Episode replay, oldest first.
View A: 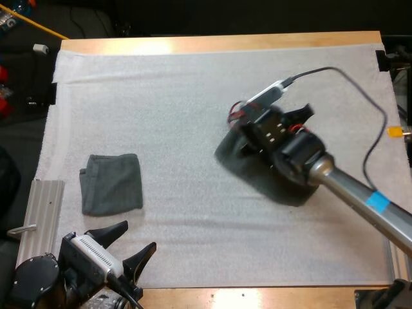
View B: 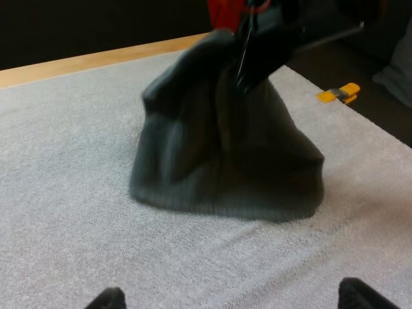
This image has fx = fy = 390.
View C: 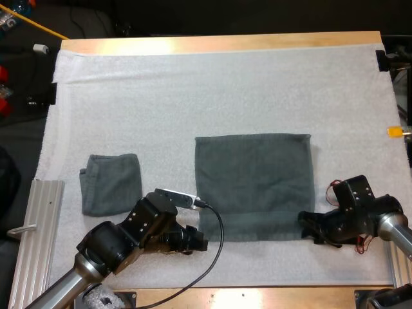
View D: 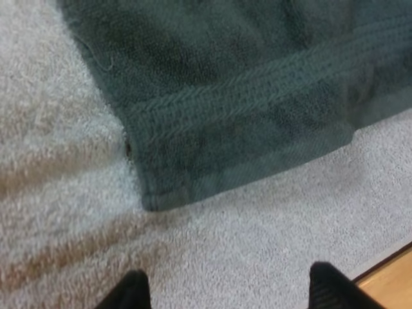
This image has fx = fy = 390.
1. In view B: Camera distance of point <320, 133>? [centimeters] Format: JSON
{"result_cm": 67.2}
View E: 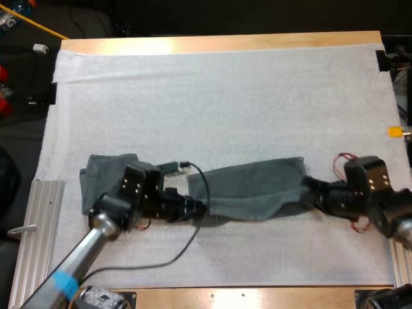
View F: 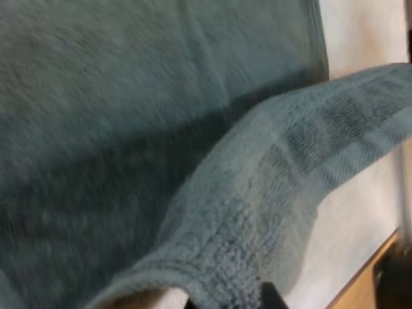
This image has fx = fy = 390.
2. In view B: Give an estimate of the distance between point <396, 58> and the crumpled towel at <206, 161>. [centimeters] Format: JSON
{"result_cm": 89.3}
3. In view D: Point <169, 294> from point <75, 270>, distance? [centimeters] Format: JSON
{"result_cm": 4.4}
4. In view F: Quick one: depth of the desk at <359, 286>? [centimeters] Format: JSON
{"result_cm": 43.8}
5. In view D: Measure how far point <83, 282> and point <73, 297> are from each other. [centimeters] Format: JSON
{"result_cm": 0.7}
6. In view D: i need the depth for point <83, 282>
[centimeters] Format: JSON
{"result_cm": 16.2}
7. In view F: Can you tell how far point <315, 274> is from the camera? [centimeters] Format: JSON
{"result_cm": 37.1}
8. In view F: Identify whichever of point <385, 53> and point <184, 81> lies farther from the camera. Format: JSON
{"result": "point <385, 53>"}
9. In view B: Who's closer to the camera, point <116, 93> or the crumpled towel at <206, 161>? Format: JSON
{"result": "crumpled towel at <206, 161>"}
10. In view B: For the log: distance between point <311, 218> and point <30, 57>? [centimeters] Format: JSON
{"result_cm": 95.4}
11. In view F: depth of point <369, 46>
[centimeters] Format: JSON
{"result_cm": 43.1}
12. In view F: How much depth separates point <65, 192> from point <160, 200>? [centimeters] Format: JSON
{"result_cm": 4.3}
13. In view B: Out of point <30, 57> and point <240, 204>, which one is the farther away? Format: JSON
{"result": "point <30, 57>"}
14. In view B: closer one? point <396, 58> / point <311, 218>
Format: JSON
{"result": "point <311, 218>"}
